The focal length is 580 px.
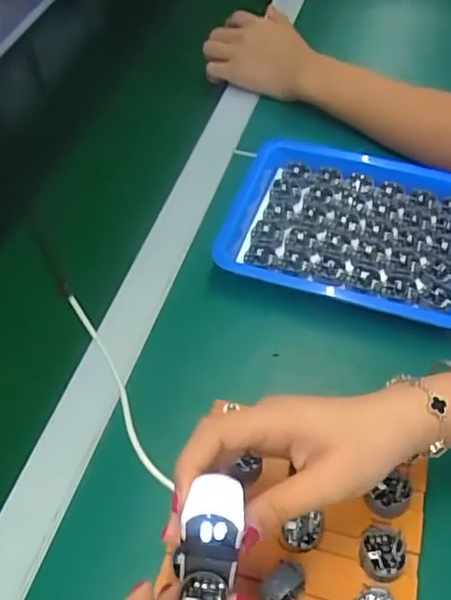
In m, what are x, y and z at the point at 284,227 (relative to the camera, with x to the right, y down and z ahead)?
(0.053, -0.064, 0.518)

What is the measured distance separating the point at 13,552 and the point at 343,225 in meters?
0.366

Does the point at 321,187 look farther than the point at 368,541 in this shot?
Yes

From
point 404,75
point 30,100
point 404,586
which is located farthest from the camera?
point 30,100

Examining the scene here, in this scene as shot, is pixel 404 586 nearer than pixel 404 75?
Yes

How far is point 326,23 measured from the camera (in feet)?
2.733

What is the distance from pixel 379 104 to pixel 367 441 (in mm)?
403

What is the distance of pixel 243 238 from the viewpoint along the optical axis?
0.513m

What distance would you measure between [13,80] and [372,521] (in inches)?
47.49

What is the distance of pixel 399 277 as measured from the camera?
0.483m

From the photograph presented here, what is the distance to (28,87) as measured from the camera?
129.7 centimetres

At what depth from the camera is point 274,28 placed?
63.1 cm

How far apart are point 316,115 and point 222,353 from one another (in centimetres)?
31.0

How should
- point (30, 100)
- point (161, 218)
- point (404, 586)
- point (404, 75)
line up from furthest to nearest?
1. point (30, 100)
2. point (404, 75)
3. point (161, 218)
4. point (404, 586)

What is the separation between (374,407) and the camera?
0.312m

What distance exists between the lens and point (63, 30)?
1.462 metres

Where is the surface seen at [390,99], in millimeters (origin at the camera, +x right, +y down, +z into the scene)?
(162, -197, 579)

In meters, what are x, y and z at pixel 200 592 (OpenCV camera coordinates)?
(-0.013, 0.150, 0.292)

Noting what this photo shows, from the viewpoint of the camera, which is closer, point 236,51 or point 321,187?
point 321,187

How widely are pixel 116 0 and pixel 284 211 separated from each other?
3.730ft

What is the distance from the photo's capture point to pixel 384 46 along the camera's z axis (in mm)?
867

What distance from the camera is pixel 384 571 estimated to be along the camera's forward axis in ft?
1.103

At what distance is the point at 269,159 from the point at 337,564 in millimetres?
376
